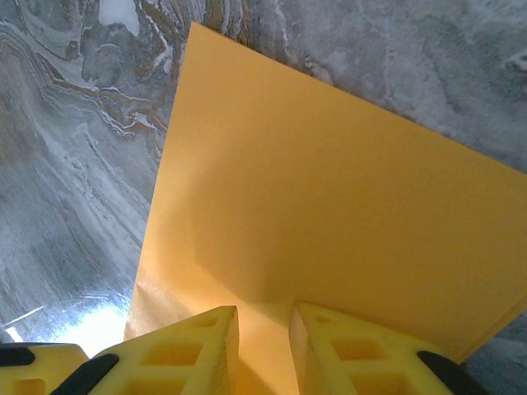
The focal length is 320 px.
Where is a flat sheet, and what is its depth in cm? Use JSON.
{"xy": [329, 188], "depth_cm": 7.7}
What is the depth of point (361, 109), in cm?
6.9
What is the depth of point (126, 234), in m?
0.133
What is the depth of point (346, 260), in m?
0.079
